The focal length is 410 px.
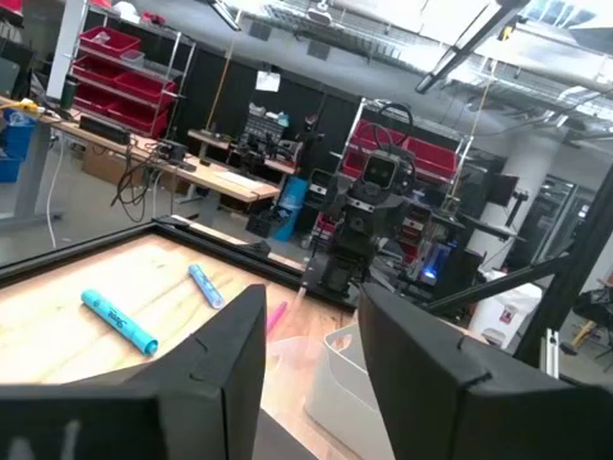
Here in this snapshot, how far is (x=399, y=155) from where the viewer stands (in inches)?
25.55

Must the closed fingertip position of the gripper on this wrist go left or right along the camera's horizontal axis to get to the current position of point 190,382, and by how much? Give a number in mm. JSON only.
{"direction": "left", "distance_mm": 19}

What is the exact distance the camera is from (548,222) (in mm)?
4489

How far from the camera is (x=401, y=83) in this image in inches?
191.55

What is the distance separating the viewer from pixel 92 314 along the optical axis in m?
0.447

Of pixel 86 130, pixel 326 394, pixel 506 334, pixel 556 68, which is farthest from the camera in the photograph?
pixel 556 68

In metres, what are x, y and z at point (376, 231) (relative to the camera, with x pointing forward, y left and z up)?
(0.571, -0.093, -0.003)

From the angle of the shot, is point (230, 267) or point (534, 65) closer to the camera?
point (230, 267)

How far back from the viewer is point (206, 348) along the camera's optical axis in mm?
69

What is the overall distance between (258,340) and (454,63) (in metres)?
4.850

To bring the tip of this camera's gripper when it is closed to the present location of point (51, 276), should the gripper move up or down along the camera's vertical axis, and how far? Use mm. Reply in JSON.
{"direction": "down", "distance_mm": 38}

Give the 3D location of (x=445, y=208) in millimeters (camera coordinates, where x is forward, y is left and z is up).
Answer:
(4497, -1458, 223)

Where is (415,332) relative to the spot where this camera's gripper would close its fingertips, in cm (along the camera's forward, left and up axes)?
(-3.2, -1.8, 0.1)

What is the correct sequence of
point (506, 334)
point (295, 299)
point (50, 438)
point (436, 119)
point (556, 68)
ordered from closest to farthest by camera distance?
point (50, 438) → point (295, 299) → point (506, 334) → point (556, 68) → point (436, 119)

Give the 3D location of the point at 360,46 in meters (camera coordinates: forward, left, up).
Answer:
(4.791, -0.611, 2.097)

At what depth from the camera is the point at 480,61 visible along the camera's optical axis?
15.215ft

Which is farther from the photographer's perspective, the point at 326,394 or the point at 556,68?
the point at 556,68

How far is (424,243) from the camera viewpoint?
4.372 meters

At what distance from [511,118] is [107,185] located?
4.388 m

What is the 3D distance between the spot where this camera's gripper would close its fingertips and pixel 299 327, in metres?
0.534

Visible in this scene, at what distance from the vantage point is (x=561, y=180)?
4.573 m

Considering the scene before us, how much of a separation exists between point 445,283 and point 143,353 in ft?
13.501

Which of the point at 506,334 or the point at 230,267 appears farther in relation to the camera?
the point at 506,334

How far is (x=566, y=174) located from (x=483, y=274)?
1682mm

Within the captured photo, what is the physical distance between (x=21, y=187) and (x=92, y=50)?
2557 mm

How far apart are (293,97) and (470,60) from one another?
198.1 centimetres

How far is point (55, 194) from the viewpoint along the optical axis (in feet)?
10.776
